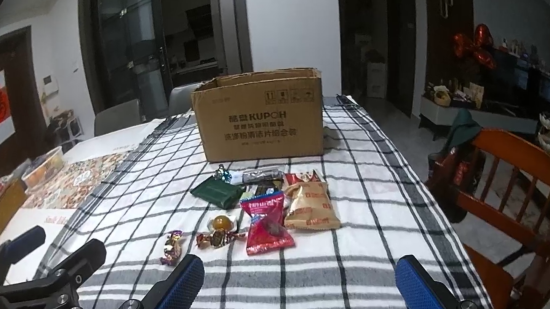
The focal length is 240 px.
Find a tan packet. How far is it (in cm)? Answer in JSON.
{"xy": [311, 210], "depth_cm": 28.8}
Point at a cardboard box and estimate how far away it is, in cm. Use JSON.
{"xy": [252, 116], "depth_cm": 39.8}
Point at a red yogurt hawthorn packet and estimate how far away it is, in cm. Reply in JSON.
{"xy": [267, 234], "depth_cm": 27.2}
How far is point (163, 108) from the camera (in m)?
1.67
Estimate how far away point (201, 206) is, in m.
0.35
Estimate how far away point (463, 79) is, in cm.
200.1
